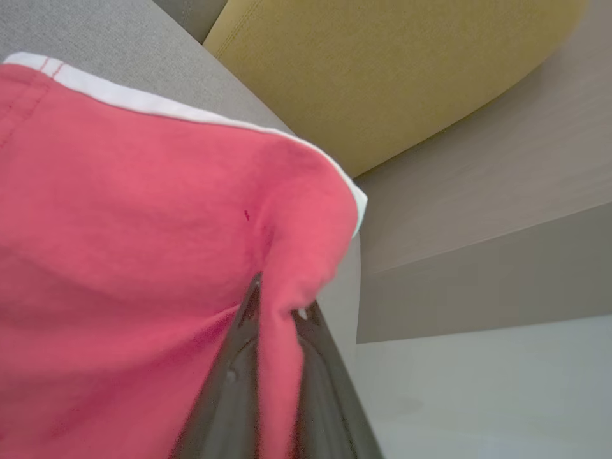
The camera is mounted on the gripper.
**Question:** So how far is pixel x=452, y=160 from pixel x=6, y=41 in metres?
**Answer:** about 0.467 m

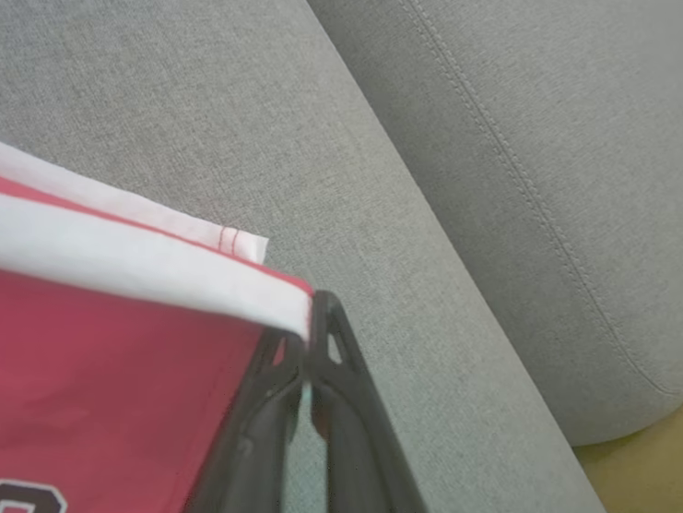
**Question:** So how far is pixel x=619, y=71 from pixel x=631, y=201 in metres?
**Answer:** about 0.124 m

